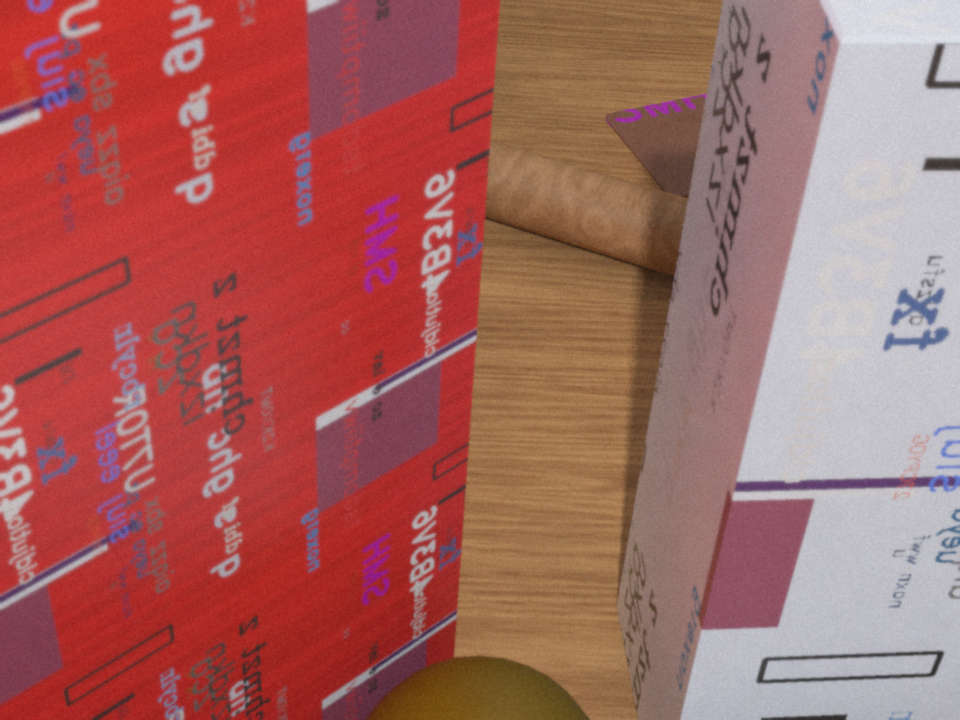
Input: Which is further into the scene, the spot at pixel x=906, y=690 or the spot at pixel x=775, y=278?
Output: spot at pixel x=906, y=690
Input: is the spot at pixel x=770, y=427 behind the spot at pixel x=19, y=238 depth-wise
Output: yes
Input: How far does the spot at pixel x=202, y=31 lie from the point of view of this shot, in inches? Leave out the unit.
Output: 8.4
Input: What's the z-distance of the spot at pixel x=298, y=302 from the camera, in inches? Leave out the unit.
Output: 10.2
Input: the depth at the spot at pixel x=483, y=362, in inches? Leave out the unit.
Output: 19.1
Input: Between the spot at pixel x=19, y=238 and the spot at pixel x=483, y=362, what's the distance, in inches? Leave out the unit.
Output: 11.1
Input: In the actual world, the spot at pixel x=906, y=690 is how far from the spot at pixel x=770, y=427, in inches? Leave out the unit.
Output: 3.7
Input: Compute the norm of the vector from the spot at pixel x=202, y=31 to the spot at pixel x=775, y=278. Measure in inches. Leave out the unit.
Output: 4.2
